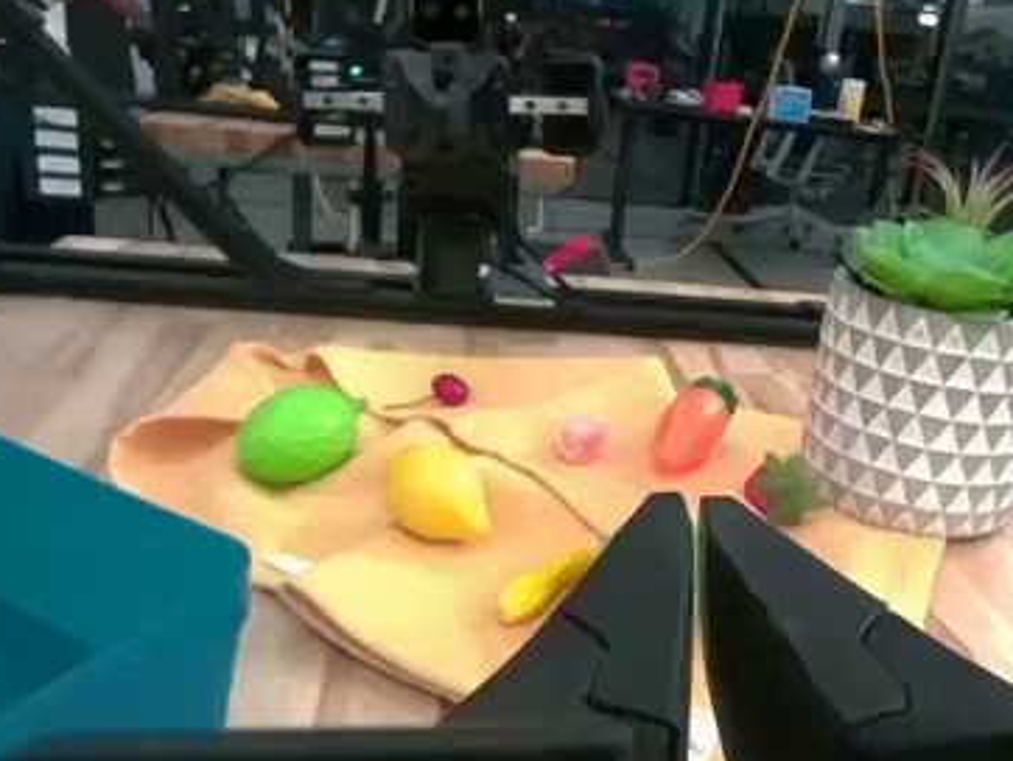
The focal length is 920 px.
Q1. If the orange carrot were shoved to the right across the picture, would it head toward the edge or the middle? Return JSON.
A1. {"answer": "the edge"}

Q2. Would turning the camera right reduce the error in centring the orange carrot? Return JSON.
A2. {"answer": "yes"}

